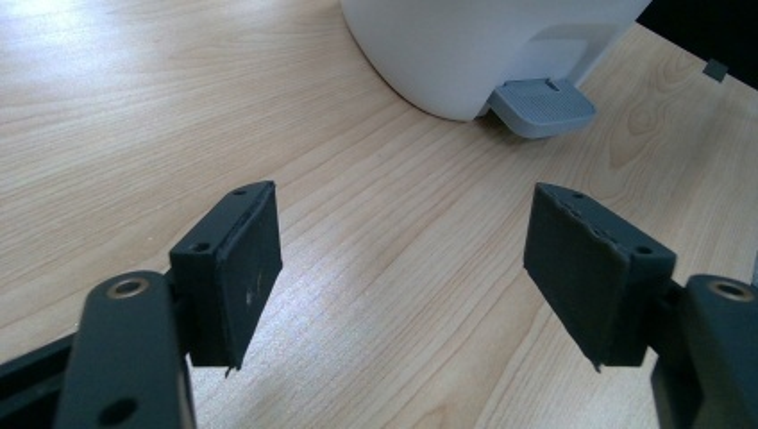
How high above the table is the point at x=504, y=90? It's 30 mm up.
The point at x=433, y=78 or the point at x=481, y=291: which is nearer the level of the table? The point at x=481, y=291 is lower.
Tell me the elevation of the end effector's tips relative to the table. I'd estimate 73 mm.
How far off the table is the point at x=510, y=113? It's 27 mm up.
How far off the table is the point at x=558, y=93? It's 30 mm up.
